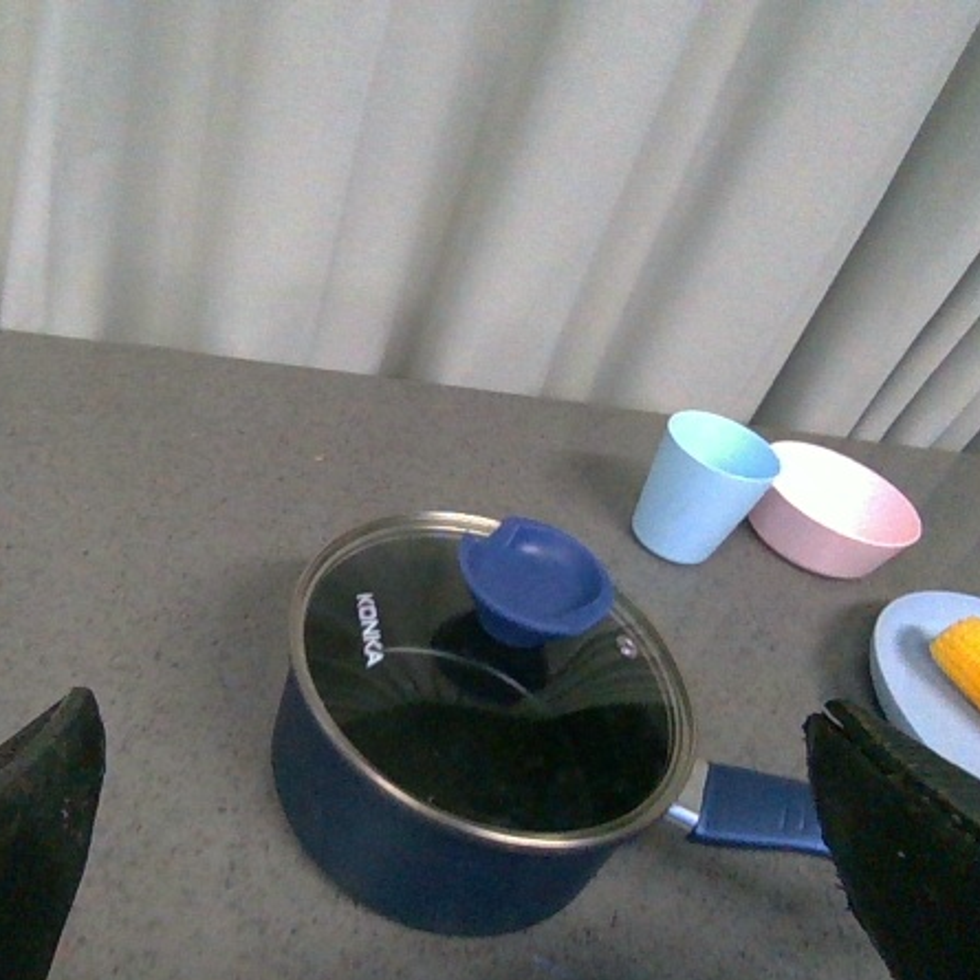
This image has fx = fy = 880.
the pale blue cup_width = 65 mm
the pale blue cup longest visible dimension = 103 mm
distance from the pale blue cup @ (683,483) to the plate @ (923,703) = 189 mm
